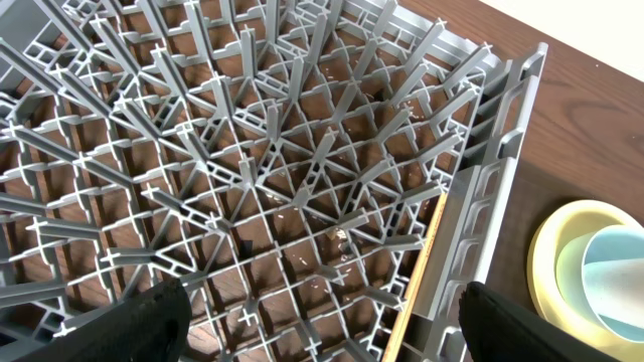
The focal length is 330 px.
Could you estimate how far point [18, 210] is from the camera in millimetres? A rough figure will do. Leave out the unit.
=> 280
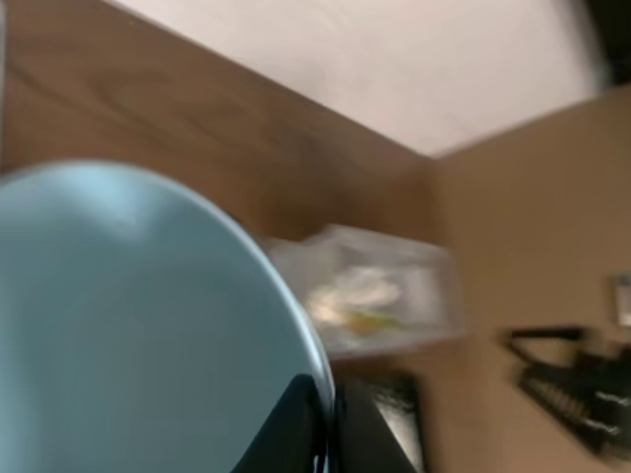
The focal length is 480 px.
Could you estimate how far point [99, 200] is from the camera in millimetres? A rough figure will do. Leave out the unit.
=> 144
